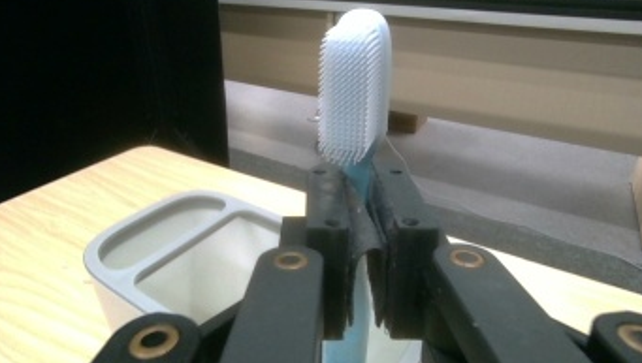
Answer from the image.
- real distance the blue toothbrush near (351, 83) to pixel (34, 147): 1323 millimetres
- the blue toothbrush near (351, 83) camera distance: 92 millimetres
- range to pixel (347, 134): 97 millimetres
- spatial distance pixel (347, 134) to pixel (584, 284): 310 millimetres
- pixel (609, 164) distance from pixel (292, 286): 2197 millimetres
- sensor-to-pixel (409, 134) distance: 2120 millimetres
- estimated depth of pixel (609, 164): 1836 millimetres
